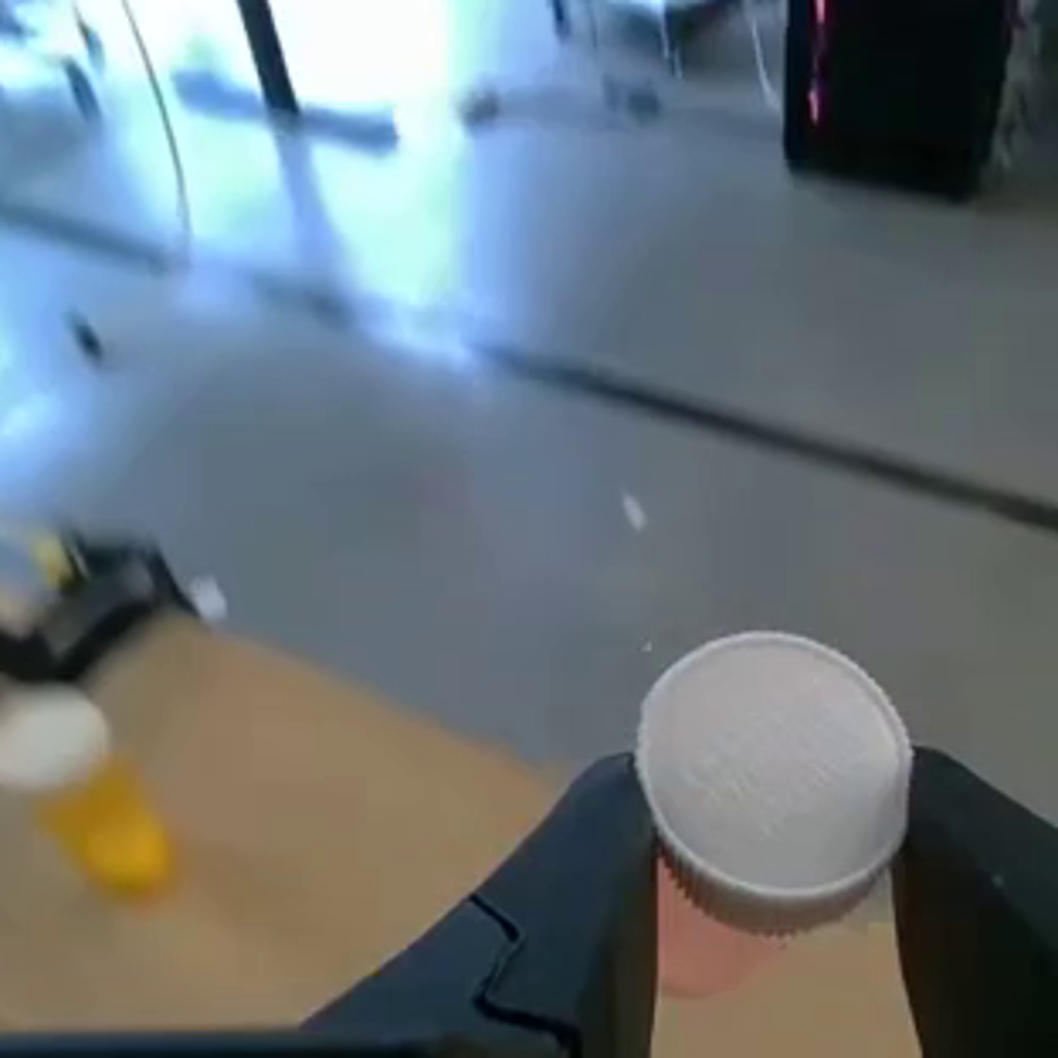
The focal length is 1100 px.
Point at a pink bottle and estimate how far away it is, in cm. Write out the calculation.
Pixel: (768, 815)
Endpoints: (758, 632), (793, 931)
Apparent span = √((793 − 758)² + (931 − 632)²) = 301 px
Real span ≈ 2.7 cm
Depth = focal length × real span ÷ apparent span = 1100 × 2.7 ÷ 301 = 9.9 cm
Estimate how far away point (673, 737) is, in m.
0.097
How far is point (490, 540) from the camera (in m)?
1.874
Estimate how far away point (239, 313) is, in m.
2.403
